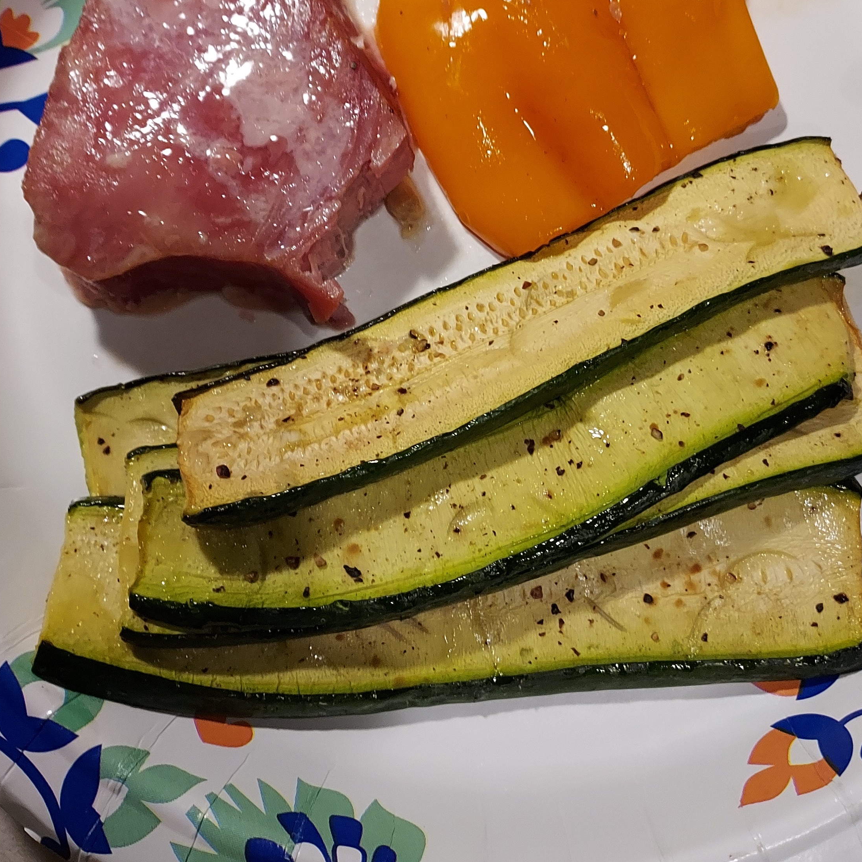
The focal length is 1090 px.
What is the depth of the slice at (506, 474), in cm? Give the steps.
Edges: (129, 592), (853, 373)
Physical span ≈ 13.1 cm
Span in pixels = sqrt((853 - 129)^2 + (592 - 373)^2) = 756 px
Depth = focal length * physical span / span in pixels = 1090 * 13.1 / 756 = 18.9 cm
